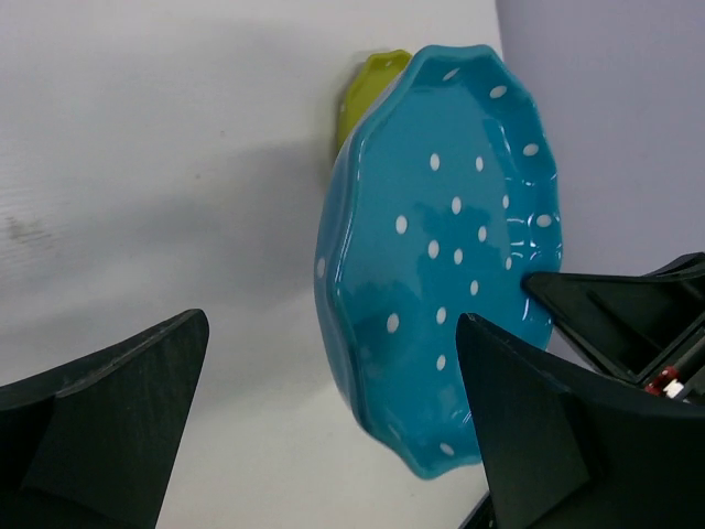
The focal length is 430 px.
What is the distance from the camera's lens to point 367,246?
0.533 ft

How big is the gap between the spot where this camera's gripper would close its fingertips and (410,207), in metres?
0.063

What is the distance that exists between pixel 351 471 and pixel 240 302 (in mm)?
198

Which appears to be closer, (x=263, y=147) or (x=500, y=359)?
(x=500, y=359)

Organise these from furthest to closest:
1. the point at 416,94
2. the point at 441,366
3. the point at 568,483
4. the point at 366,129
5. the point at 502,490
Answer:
the point at 441,366 → the point at 416,94 → the point at 366,129 → the point at 502,490 → the point at 568,483

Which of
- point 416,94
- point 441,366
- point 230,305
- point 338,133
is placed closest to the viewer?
point 416,94

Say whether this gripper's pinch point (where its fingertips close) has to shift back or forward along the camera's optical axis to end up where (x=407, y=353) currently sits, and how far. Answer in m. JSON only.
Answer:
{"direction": "forward", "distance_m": 0.037}

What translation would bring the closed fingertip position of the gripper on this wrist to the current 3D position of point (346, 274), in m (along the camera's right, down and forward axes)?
(0.005, -0.016, 0.004)

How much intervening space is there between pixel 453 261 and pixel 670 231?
0.564m

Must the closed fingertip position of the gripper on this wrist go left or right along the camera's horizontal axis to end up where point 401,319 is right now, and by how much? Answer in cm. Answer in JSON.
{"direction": "right", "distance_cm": 2.8}

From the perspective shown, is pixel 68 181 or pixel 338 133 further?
pixel 338 133

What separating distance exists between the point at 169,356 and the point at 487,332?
0.291 feet

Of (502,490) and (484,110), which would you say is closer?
(502,490)

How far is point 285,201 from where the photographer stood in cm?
34.8

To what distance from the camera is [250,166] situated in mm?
325

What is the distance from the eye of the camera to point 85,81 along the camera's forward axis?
24.8 cm

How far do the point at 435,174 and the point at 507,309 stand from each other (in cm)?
10.6

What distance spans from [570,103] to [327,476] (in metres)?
0.614

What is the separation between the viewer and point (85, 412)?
8.1 centimetres

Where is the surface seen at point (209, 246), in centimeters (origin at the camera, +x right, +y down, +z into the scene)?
(-9.7, -1.8, 30.2)

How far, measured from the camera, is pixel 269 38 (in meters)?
0.337

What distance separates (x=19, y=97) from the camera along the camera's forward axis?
22.7cm

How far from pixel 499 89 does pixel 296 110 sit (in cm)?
19.1

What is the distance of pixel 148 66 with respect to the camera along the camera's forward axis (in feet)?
0.895

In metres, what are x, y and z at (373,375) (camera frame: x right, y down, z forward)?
(0.010, 0.041, 0.170)

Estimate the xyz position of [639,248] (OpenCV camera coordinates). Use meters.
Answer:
(0.433, -0.034, 0.633)

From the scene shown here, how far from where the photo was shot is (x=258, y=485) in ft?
1.074
